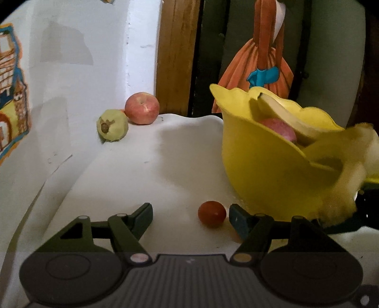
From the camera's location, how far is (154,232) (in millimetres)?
146

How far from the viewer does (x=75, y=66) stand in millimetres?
154

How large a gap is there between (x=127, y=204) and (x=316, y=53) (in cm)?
150.5

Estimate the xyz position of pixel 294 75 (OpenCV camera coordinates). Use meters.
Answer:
(0.636, -0.540, 0.833)

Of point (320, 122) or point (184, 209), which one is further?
point (320, 122)

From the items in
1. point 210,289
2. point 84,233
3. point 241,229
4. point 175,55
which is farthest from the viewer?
point 175,55

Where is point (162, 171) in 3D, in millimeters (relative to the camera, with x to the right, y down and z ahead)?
(-36, 9, 219)

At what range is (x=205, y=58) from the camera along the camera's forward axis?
519 mm

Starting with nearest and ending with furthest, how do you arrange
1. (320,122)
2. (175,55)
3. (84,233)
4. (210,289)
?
(210,289), (84,233), (320,122), (175,55)

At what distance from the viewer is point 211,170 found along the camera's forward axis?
23.1 cm

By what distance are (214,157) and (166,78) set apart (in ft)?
0.695

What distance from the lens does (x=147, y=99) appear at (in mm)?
302

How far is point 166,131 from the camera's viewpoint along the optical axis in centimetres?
30.9

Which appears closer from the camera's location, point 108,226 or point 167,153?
point 108,226

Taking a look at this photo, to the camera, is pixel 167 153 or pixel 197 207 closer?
pixel 197 207

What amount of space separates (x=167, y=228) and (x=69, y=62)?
21.0 centimetres

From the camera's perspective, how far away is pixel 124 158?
0.766 feet

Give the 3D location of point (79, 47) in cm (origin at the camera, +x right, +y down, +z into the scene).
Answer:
(-13.7, -14.4, 14.6)

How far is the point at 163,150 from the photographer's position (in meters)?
0.259

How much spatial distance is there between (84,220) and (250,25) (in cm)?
78.4

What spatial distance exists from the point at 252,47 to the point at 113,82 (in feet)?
1.960

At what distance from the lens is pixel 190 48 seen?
30.8cm

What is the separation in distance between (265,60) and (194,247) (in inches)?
32.38
